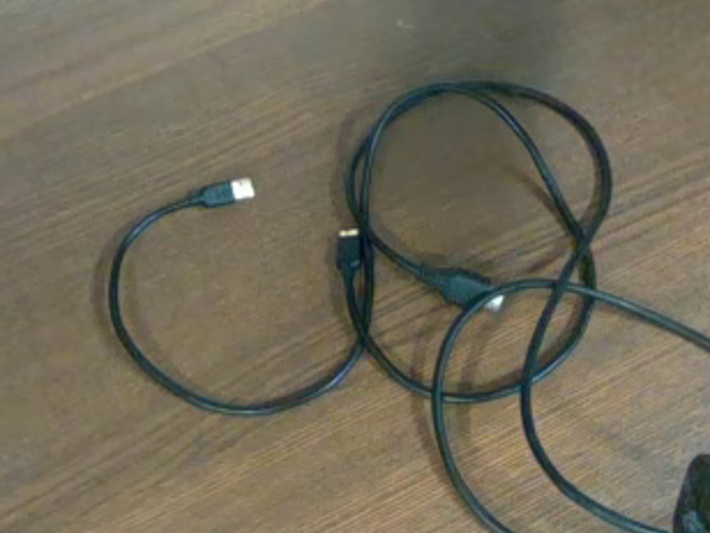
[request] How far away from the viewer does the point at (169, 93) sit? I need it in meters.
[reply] 0.528 meters
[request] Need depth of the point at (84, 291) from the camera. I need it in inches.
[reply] 18.2 inches
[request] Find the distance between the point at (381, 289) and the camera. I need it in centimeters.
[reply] 45.6 centimeters
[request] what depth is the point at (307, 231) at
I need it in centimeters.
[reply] 47.4 centimeters
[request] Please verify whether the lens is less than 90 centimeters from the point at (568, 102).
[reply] yes
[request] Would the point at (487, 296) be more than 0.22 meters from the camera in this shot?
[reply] yes
